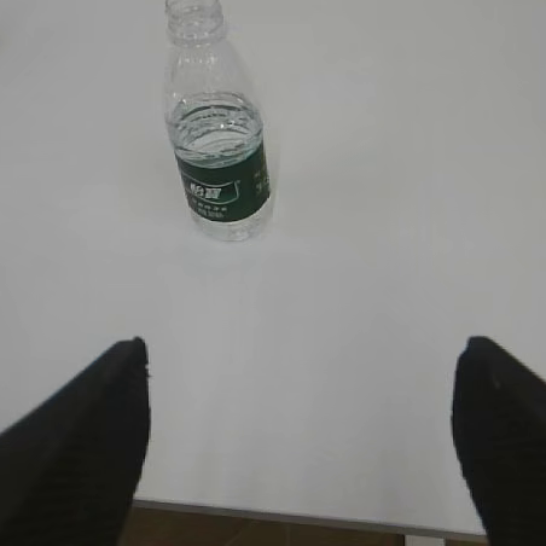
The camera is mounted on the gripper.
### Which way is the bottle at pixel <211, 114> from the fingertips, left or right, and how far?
Left: 4.5 cm.

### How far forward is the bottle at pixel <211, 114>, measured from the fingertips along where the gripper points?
24.9 cm.

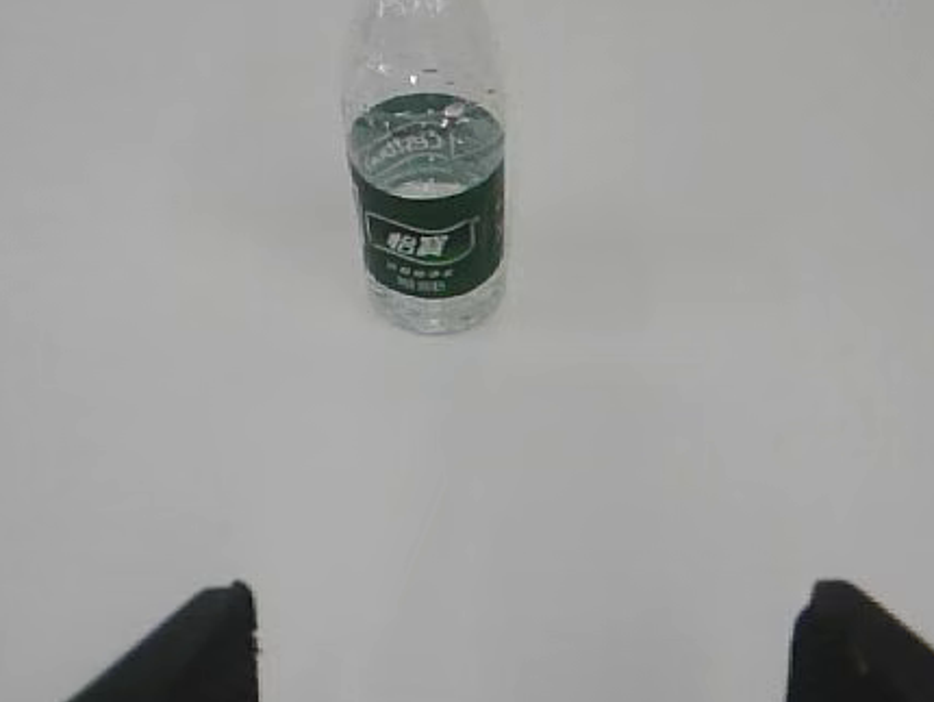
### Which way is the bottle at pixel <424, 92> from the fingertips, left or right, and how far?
Left: 2.7 cm.

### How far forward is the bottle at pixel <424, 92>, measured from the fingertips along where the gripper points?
28.2 cm.

